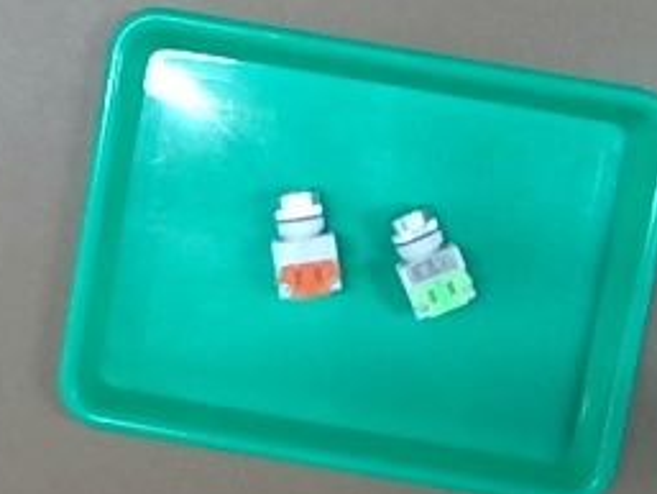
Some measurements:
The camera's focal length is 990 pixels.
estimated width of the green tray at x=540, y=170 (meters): 0.337
